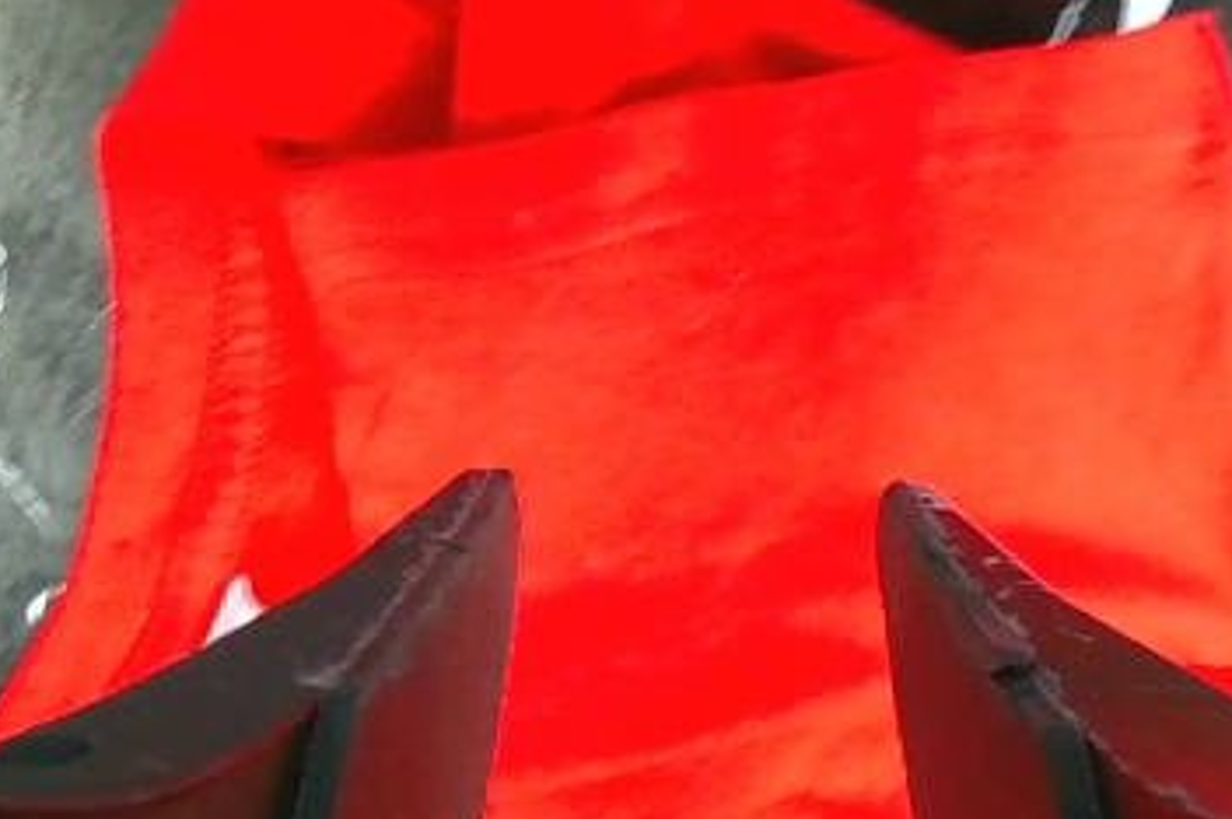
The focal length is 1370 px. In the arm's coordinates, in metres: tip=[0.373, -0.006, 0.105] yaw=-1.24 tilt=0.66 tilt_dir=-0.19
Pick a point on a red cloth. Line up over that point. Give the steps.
Red cloth: pixel (512, 155)
Spot straight below the gripper: (525, 322)
Offset right in the picture ≈ -0.003 m
Offset up in the picture ≈ 0.028 m
Picture right, in the arm's axes = (cos(yaw), sin(yaw)) = (cos(-1.24), sin(-1.24)) = (0.325, -0.946)
Picture up, in the arm's axes = (-sin(yaw), cos(yaw)) = (0.946, 0.325)
Move = offset right × picture right + offset up × picture up = -0.003 × (0.325, -0.946) + 0.028 × (0.946, 0.325) = (0.026, 0.012) m
New position = tip + move = (0.373, -0.006) + (0.026, 0.012) = (0.399, 0.006) m
Length of the move = √(0.026² + 0.012²) = 0.029 m
Lined up before moving (within 0.02 m)? 0.029 ≥ 0.02, so no
